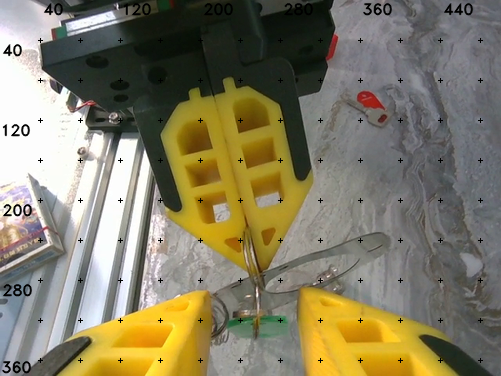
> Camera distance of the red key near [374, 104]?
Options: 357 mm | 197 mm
357 mm
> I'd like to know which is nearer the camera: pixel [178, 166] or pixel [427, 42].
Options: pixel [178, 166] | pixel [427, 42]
pixel [178, 166]
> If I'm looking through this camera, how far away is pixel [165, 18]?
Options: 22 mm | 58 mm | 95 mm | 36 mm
95 mm
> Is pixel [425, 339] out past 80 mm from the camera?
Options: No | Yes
No
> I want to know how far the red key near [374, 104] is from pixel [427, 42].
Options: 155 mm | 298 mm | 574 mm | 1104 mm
155 mm
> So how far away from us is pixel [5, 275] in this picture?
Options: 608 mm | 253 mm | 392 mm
253 mm
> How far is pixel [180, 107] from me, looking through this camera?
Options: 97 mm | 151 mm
97 mm
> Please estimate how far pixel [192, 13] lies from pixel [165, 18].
9 mm
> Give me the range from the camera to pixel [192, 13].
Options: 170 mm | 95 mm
95 mm
